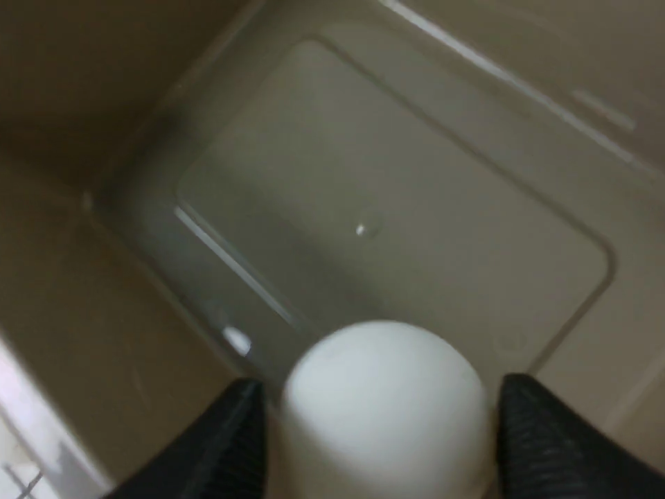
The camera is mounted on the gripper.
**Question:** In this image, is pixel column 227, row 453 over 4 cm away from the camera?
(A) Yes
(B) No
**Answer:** (A)

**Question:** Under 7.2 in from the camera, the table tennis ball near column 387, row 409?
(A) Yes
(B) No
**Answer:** (A)

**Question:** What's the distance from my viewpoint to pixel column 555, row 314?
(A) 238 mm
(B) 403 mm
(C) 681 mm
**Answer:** (A)

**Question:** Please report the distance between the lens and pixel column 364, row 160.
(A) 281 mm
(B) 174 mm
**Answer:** (A)

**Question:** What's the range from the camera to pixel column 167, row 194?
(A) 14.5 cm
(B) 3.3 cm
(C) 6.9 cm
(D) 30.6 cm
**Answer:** (D)

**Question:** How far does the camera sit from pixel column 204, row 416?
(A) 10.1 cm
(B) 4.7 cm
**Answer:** (A)

